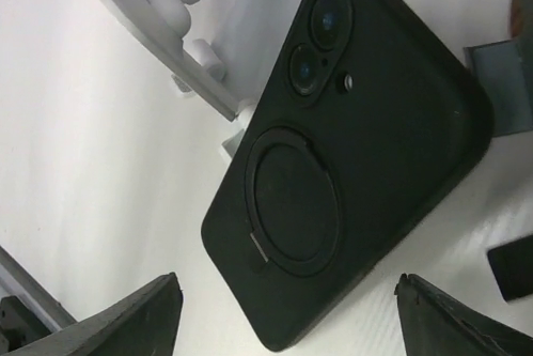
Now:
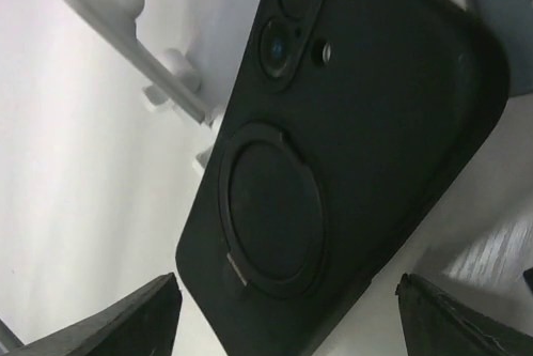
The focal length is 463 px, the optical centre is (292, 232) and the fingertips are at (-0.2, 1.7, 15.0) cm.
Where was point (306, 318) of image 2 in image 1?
[318, 293]
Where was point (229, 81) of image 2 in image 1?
[257, 84]
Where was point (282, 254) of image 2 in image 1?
[300, 240]
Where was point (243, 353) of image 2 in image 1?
[260, 316]
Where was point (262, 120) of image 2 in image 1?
[289, 127]
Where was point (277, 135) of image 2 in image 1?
[301, 143]
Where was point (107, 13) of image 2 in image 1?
[157, 34]
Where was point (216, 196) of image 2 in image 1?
[242, 183]
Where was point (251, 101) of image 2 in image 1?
[279, 109]
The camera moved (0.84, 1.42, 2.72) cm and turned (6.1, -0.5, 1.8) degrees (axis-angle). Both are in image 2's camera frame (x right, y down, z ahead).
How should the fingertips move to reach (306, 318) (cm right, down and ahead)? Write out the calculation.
In image 1: (318, 293)
Lens distortion: small
Corrected for the turn = (318, 293) rotated by (-6.1, 0.5, -1.8) degrees = (325, 343)
Shift in y = 343 - 318 = 25 px
Pixels from centre = 343 - 232 = 111 px
Depth = (focal length * move down - pixels from centre * move ahead) / shift = (463 * 1.42 - 111 * 2.72) / 25 = (657.46 - 301.92) / 25 = 355.54 / 25 = 14.2 cm
Right of the camera = (x - centre x) * depth / focal length = (306 - 292) * 14.2 / 463 = 0.4 cm
Down from the camera = (y - centre y) * depth / focal length = (318 - 232) * 14.2 / 463 = 2.6 cm
Offset = (right, down, depth) - fingertips = (0.4, 2.6, 14.2) - (-0.2, 1.7, 15.0) = (0.6, 0.9, -0.8) cm
Between the fingers? yes
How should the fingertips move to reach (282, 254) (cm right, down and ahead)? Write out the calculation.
In image 1: (300, 240)
Lens distortion: small
Corrected for the turn = (300, 240) rotated by (-6.1, 0.5, -1.8) degrees = (305, 289)
Shift in y = 289 - 254 = 35 px
Pixels from centre = 289 - 232 = 57 px
Depth = (focal length * move down - pixels from centre * move ahead) / shift = (463 * 1.42 - 57 * 2.72) / 35 = (657.46 - 155.04) / 35 = 502.42 / 35 = 14.4 cm
Right of the camera = (x - centre x) * depth / focal length = (282 - 292) * 14.4 / 463 = -0.3 cm
Down from the camera = (y - centre y) * depth / focal length = (254 - 232) * 14.4 / 463 = 0.7 cm
Offset = (right, down, depth) - fingertips = (-0.3, 0.7, 14.4) - (-0.2, 1.7, 15.0) = (-0.1, -1.0, -0.6) cm
Between the fingers? maybe
